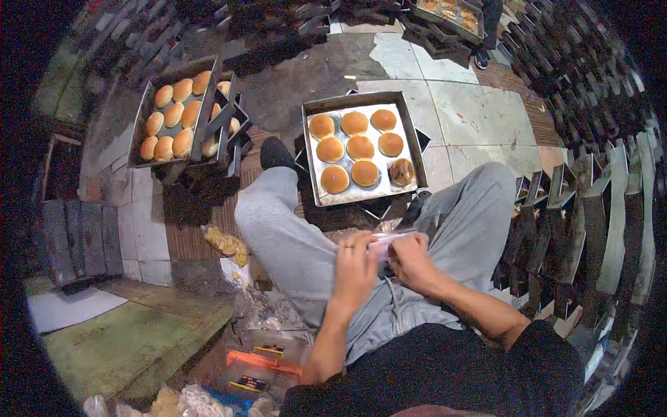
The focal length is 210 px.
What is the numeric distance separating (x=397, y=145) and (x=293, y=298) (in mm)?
654

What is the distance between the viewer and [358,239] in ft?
1.338

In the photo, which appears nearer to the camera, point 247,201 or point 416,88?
point 247,201

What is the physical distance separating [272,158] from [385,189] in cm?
51.6

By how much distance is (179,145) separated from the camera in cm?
53.5

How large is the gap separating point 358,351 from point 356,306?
0.128m

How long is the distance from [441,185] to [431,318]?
0.693 metres

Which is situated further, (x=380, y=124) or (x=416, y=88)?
(x=416, y=88)

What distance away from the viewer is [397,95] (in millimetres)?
757

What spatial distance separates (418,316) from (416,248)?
148 mm

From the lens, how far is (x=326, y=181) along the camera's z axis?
779 mm

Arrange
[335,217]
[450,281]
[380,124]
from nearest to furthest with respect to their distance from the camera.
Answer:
[450,281]
[380,124]
[335,217]

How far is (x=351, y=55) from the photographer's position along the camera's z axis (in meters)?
0.912

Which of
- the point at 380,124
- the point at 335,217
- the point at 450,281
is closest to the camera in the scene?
the point at 450,281

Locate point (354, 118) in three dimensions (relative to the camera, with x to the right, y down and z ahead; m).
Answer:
(0.047, -0.360, 0.795)

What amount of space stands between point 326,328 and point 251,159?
2.567 feet

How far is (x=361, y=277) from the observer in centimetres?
37.3

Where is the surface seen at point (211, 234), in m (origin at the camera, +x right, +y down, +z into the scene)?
(-0.606, 0.114, 0.856)

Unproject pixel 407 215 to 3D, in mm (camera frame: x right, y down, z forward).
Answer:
(279, 26, 890)

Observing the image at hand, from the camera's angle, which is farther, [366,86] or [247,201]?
[366,86]

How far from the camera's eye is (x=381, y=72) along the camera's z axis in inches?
36.24

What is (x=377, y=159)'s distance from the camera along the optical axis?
789 mm

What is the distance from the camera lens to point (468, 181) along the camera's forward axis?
516 millimetres
